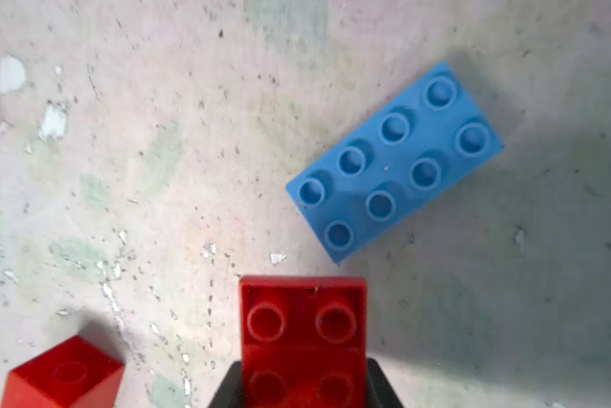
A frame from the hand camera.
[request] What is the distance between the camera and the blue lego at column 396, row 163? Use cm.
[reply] Roughly 10.3 cm.
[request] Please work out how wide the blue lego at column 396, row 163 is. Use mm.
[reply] It measures about 31 mm.
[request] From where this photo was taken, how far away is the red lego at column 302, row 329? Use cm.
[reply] I'd say 7.5 cm.
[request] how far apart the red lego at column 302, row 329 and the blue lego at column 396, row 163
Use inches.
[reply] Best guess: 2.2 in.
